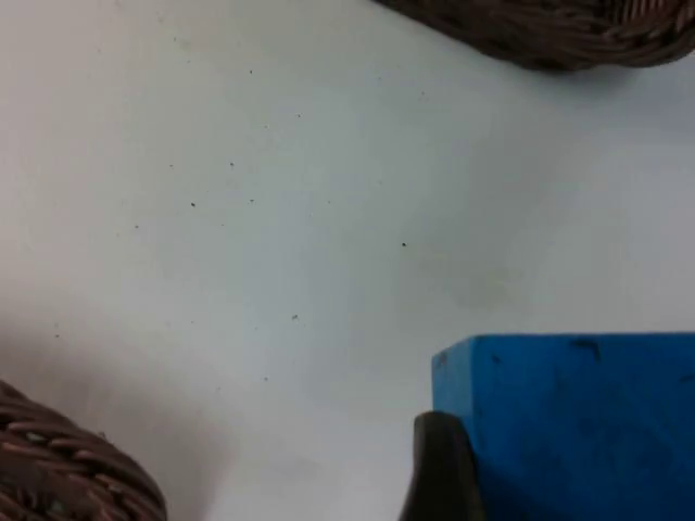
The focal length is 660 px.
Range to the blue cube at 570,418?
Answer: 10.3 centimetres
What's the camera's distance to the spot at pixel 281,36?
Answer: 32.5 centimetres
Where along the depth axis is the spot at pixel 63,313, counting from the camera?
Answer: 28.4 centimetres
Could you estimate how far the spot at pixel 123,22 is from the camera?
Answer: 32.3 centimetres
What's the as-the-crow-flies distance from the spot at pixel 475,466 to the blue cube at 570,418?
Answer: 1.7 centimetres
Going by depth from the camera, is the spot at pixel 475,466 the nearer one relative to the spot at pixel 466,141? Answer yes or no.
Answer: Yes
Let me know the depth of the spot at pixel 406,81.
Answer: 32.1 centimetres
What's the camera depth reading for the spot at pixel 436,292?
Answer: 29.4 centimetres
